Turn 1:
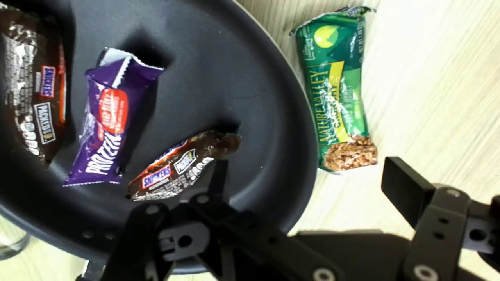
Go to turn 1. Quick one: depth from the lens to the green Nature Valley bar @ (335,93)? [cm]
19.5 cm
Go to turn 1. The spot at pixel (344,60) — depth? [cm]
18.3 cm
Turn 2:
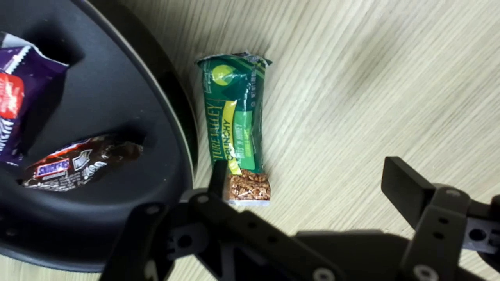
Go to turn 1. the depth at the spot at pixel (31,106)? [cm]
22.5 cm
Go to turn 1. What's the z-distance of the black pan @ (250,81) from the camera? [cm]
22.6 cm
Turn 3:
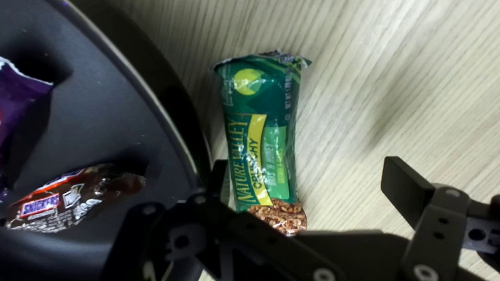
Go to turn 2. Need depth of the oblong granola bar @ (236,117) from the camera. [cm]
20.0 cm
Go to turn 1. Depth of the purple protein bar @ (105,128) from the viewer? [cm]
22.0 cm
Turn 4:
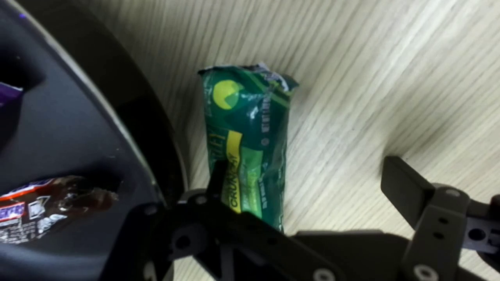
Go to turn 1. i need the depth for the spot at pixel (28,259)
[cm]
43.1 cm
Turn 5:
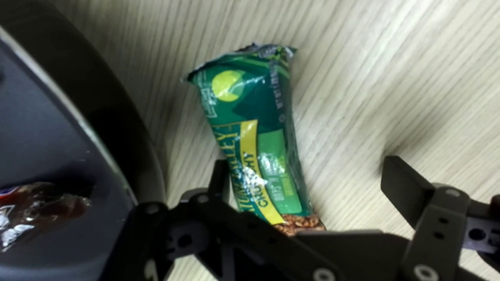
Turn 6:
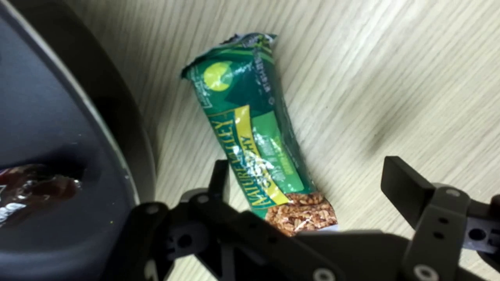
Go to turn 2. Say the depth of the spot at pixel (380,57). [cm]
19.4 cm
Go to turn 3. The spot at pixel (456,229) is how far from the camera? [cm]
9.1 cm
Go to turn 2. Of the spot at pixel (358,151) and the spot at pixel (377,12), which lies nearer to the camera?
the spot at pixel (377,12)
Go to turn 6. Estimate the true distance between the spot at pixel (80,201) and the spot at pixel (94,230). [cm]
2.7 cm
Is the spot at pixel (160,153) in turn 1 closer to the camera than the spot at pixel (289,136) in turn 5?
no
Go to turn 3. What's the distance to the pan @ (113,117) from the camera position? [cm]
18.9 cm
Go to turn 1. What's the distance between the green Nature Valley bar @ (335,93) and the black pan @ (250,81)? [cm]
6.7 cm
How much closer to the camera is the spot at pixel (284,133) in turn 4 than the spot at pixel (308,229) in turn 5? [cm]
2.7 cm
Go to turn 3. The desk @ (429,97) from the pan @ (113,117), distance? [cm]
19.4 cm
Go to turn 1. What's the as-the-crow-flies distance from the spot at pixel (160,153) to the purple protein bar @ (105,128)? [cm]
6.4 cm
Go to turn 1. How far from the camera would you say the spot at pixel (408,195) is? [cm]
13.4 cm
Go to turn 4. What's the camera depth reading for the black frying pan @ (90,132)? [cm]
18.3 cm
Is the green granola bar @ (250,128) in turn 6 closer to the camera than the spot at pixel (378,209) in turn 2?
yes
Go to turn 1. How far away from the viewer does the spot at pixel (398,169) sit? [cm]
14.4 cm
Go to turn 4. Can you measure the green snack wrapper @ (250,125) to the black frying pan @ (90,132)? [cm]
11.4 cm
